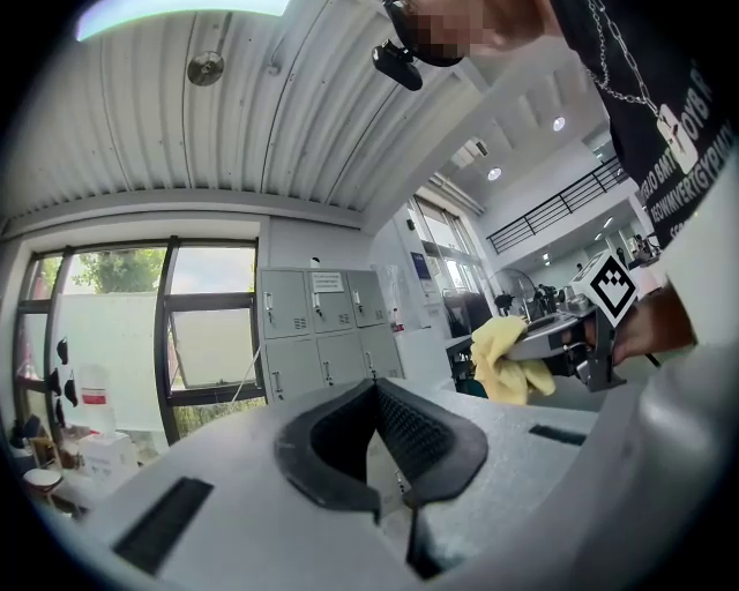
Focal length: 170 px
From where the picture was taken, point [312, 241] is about 70.4 in away.
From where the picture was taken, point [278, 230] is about 64.0 in away.
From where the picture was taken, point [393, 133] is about 50.6 in away.
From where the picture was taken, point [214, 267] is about 56.7 in away.
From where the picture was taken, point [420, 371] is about 50.2 in away.
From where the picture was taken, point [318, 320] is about 41.8 in away.
